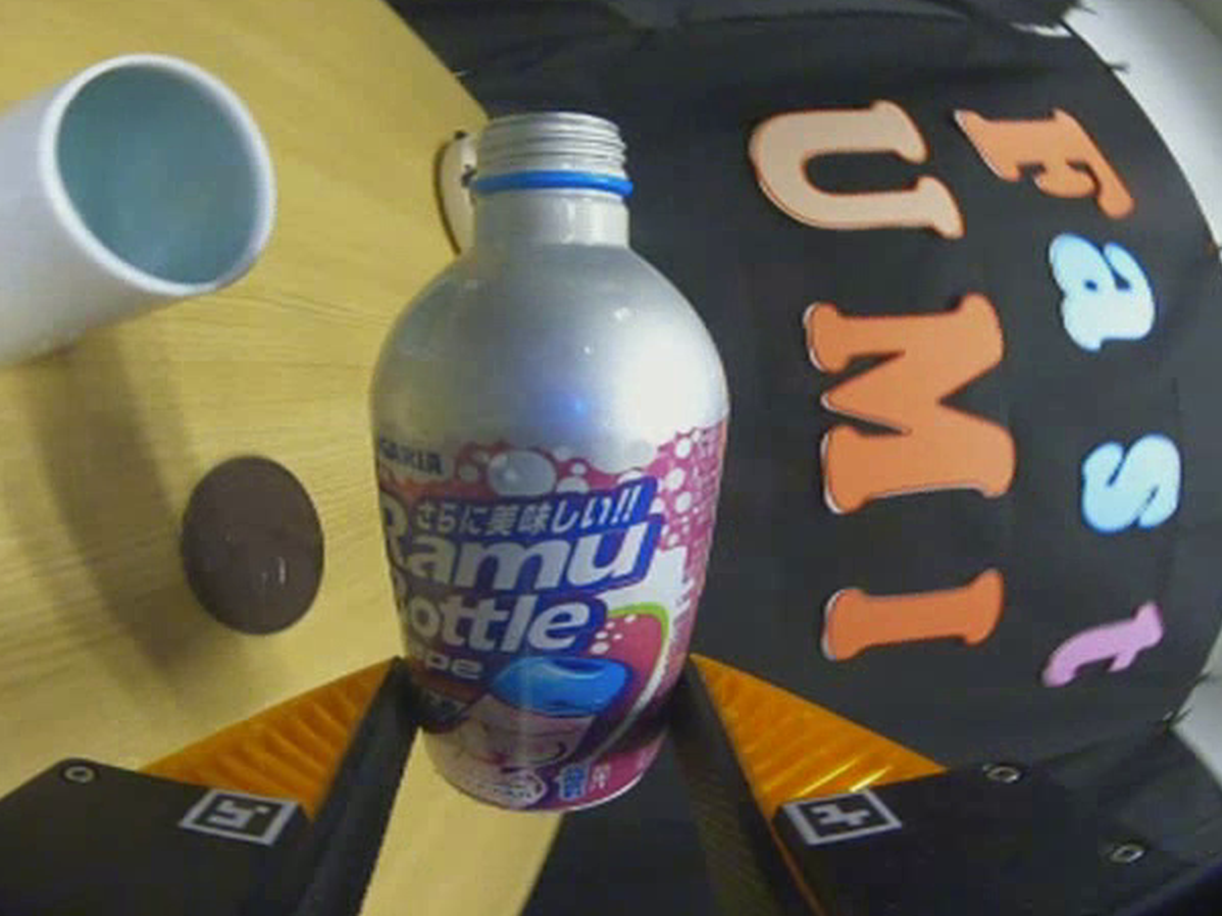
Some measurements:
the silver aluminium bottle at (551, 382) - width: 5.7 centimeters
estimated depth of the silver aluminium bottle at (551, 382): 9.3 centimeters
